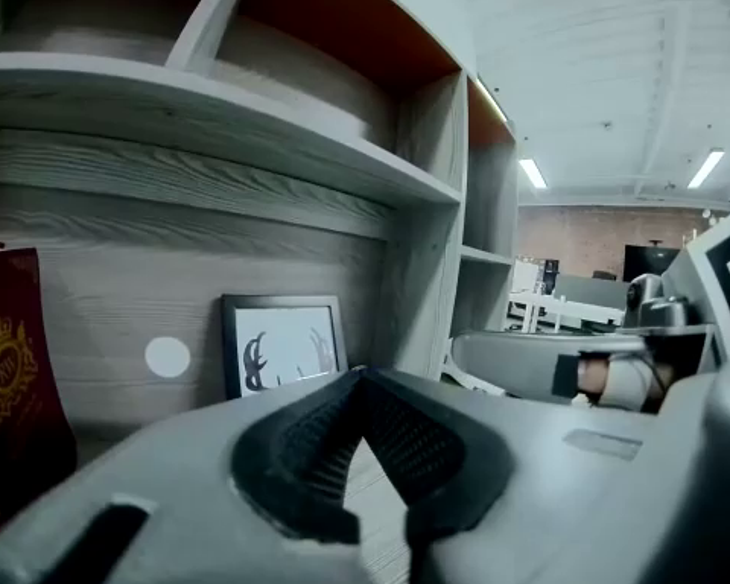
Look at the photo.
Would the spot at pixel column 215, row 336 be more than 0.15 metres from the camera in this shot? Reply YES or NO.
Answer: YES
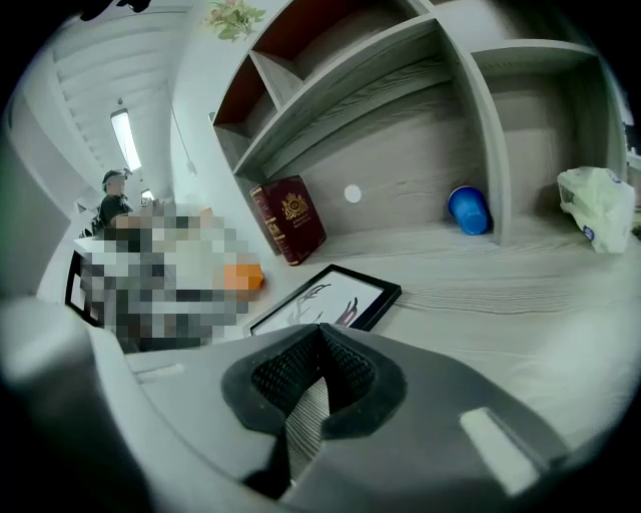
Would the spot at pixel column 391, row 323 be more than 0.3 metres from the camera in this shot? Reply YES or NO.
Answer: NO
